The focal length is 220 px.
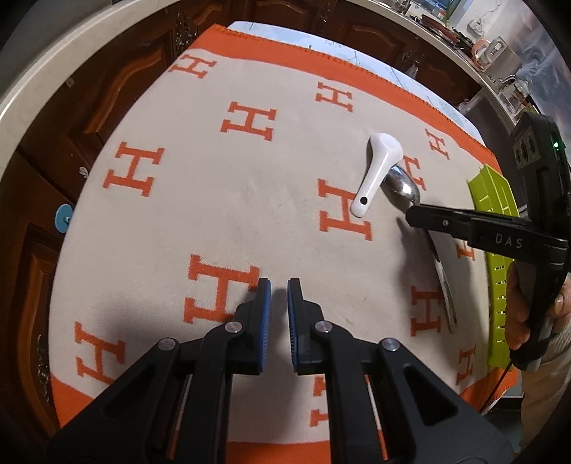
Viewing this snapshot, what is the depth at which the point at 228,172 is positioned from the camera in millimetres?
160

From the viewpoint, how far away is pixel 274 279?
140 millimetres

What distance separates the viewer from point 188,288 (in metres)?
0.13

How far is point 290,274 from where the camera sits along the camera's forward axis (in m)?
0.14

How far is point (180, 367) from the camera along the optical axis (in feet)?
0.20

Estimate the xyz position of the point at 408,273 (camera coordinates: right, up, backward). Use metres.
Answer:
(0.112, -0.043, -0.163)

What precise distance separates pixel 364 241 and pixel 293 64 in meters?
0.24

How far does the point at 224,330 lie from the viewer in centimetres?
7.8

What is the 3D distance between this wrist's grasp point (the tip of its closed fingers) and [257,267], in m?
0.02

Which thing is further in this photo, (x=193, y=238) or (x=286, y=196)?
(x=286, y=196)

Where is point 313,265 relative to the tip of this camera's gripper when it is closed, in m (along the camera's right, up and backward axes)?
(0.024, 0.006, -0.019)

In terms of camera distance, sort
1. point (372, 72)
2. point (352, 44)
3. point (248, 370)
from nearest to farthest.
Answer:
1. point (248, 370)
2. point (372, 72)
3. point (352, 44)

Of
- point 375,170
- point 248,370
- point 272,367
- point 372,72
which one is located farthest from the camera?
point 372,72

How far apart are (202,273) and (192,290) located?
13 mm

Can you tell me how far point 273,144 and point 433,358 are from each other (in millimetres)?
249

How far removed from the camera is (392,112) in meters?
0.25

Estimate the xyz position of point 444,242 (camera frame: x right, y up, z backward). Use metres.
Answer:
(0.175, -0.020, -0.186)

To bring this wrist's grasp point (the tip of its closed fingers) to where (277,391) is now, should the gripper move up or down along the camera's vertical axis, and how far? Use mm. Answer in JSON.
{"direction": "down", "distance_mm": 75}

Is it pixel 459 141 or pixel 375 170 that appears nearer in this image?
pixel 375 170

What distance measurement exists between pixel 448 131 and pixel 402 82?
0.436 ft

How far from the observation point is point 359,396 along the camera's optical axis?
0.04 m

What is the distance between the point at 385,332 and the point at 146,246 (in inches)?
7.31

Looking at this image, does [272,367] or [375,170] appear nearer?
[272,367]

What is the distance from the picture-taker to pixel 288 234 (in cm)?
15.3

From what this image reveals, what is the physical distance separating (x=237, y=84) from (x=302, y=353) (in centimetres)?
24.3

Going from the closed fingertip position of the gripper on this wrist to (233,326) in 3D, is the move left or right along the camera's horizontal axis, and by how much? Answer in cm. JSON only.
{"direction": "left", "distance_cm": 1.8}

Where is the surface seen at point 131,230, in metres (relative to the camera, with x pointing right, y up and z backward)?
(-0.104, -0.005, -0.129)
